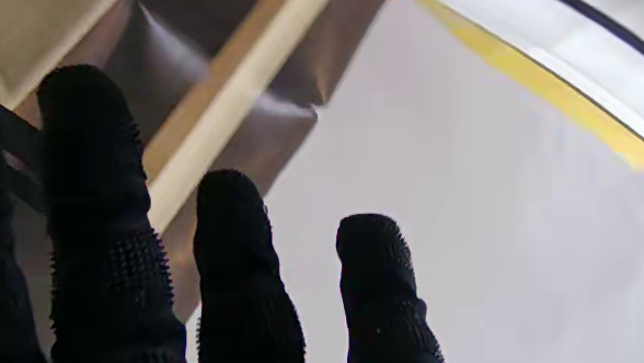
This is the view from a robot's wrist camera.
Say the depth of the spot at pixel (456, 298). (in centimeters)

50.8 cm

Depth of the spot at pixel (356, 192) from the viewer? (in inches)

20.4 in

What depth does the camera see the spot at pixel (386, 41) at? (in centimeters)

57.4 cm

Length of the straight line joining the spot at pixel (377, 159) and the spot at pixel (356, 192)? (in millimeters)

36 mm

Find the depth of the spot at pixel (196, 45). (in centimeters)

52.9 cm

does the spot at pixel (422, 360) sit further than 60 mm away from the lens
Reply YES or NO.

YES

